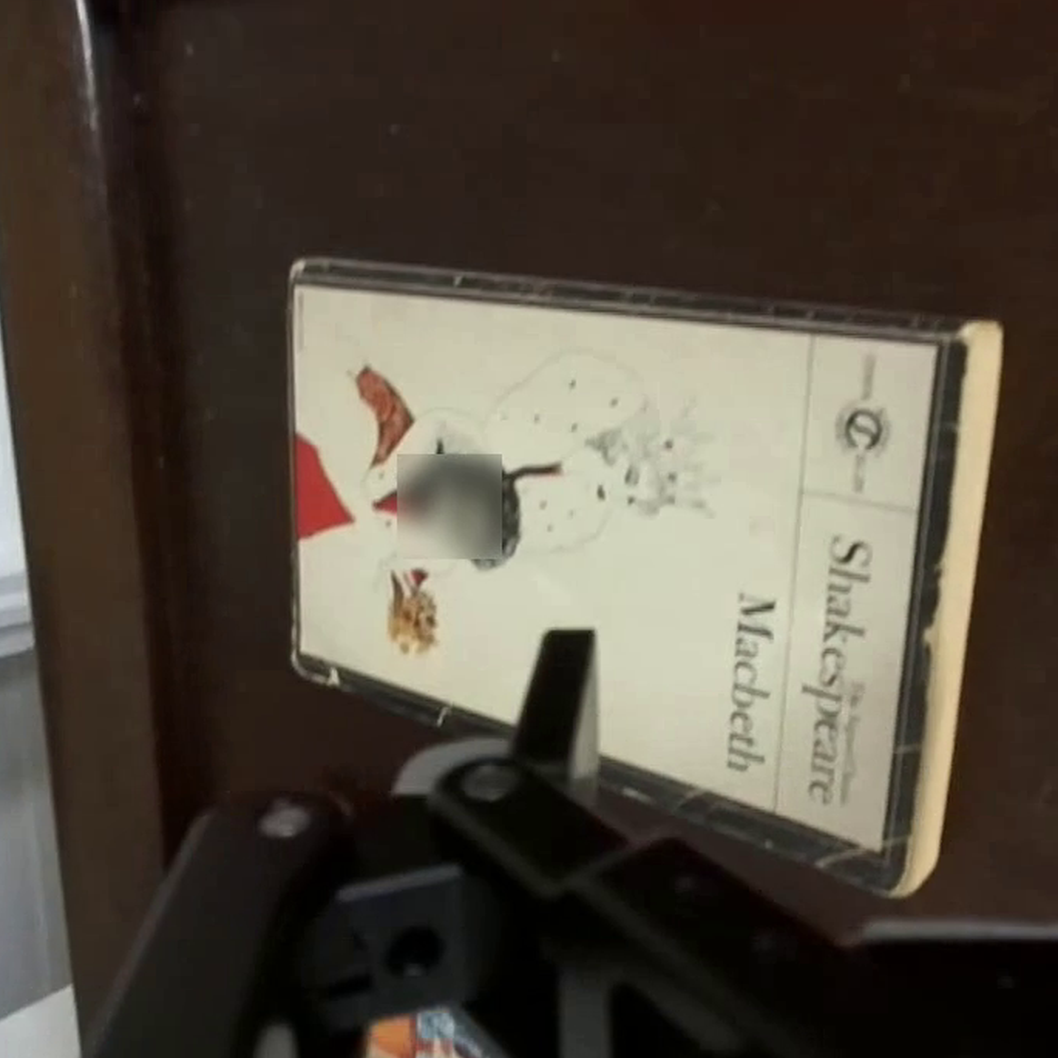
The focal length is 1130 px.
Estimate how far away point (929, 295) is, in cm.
21.0
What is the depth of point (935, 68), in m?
0.20
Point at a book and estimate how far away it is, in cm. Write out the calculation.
Pixel: (671, 471)
Edge pixels: (602, 777), (648, 291)
Apparent size = √((648 − 602)² + (777 − 291)²) = 488 px
Actual size ≈ 11.0 cm
Distance = focal length × actual size / apparent size = 1130 × 11.0 / 488 = 25.5 cm
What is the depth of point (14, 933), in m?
1.44
